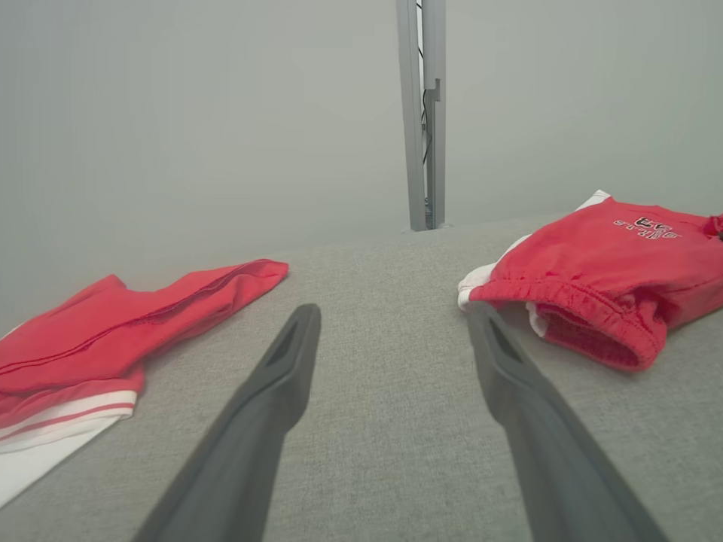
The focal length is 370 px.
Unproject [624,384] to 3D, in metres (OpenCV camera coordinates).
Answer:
(0.155, 0.067, 0.198)

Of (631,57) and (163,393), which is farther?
(631,57)

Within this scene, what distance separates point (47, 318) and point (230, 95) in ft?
1.462

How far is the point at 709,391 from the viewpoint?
184 mm

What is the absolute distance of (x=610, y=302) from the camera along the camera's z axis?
189 mm

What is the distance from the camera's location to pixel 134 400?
0.252m

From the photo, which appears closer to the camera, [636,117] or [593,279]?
[593,279]

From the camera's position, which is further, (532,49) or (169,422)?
(532,49)

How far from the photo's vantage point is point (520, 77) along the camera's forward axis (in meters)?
0.615

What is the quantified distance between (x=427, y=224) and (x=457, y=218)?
63mm

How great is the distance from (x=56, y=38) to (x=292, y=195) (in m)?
0.401

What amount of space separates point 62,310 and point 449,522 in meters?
0.326

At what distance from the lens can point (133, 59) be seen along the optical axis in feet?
1.934

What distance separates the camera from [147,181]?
0.683 metres

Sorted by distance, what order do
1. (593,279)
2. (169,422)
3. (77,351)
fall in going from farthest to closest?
(77,351)
(169,422)
(593,279)

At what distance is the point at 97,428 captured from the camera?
0.774 ft

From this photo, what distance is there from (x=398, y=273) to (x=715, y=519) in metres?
0.269

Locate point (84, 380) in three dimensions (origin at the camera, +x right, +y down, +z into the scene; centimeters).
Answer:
(-18.5, 7.4, 25.9)

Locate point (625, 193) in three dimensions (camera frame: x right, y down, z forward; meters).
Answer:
(0.547, -0.164, 0.710)

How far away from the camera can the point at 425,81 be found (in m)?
0.623

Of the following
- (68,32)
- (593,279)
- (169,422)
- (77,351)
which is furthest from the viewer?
(68,32)

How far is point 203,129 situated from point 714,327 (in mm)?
708

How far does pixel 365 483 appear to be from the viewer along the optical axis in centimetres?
18.0
